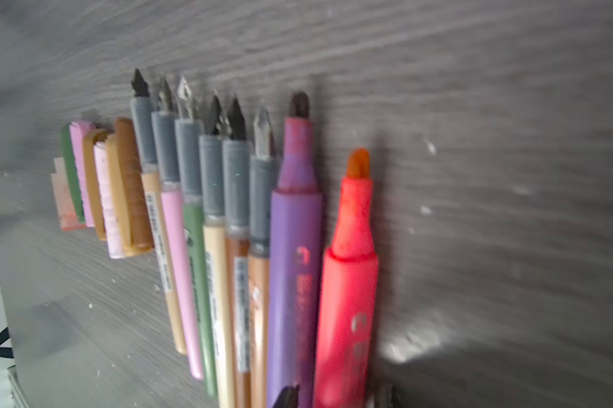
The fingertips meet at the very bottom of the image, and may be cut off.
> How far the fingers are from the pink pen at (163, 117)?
From the end effector fingertips to the pink pen at (163, 117) it is 11.9 cm.
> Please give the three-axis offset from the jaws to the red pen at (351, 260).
To touch the red pen at (351, 260), the robot must shift its gripper 0.4 cm to the right, 4.1 cm up and 0.7 cm forward.
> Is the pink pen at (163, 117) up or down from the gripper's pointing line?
To aim directly at the pink pen at (163, 117), the end effector must shift, in its own frame, up.
